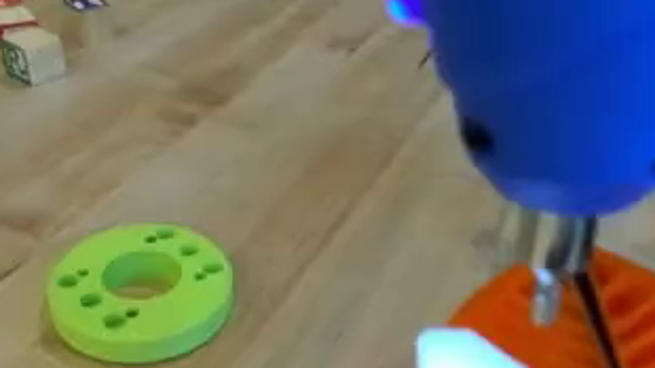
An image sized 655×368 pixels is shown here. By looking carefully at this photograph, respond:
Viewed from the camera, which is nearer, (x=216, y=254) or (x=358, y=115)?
(x=216, y=254)

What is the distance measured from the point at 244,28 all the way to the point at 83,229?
30.9 centimetres

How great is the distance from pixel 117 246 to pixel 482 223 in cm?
22.0

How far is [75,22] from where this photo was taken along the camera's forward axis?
2.077 ft

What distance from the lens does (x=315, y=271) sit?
432mm

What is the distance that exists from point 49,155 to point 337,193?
18.6 cm

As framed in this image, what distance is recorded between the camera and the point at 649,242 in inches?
18.78

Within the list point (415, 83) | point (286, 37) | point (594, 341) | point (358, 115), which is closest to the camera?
point (594, 341)

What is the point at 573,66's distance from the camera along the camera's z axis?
0.262 ft

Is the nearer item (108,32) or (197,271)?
(197,271)

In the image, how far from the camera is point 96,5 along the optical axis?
64.1 cm

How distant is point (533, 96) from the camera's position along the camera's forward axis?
3.31 inches

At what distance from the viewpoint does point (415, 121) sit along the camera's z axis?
1.925 feet

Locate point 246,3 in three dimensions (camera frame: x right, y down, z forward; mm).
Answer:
(-76, -170, 751)

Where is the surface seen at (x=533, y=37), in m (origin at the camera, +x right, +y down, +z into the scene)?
(0.022, -0.015, 0.080)

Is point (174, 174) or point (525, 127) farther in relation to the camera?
point (174, 174)

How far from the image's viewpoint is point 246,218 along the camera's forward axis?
0.470m

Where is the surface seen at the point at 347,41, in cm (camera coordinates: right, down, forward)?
(1.9, -12.7, 70.0)

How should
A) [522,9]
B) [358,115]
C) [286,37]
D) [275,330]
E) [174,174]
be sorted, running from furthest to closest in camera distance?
1. [286,37]
2. [358,115]
3. [174,174]
4. [275,330]
5. [522,9]

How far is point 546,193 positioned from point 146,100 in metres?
0.515

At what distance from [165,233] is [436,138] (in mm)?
230

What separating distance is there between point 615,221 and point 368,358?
0.704 ft

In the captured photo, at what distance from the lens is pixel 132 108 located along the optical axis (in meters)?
0.569
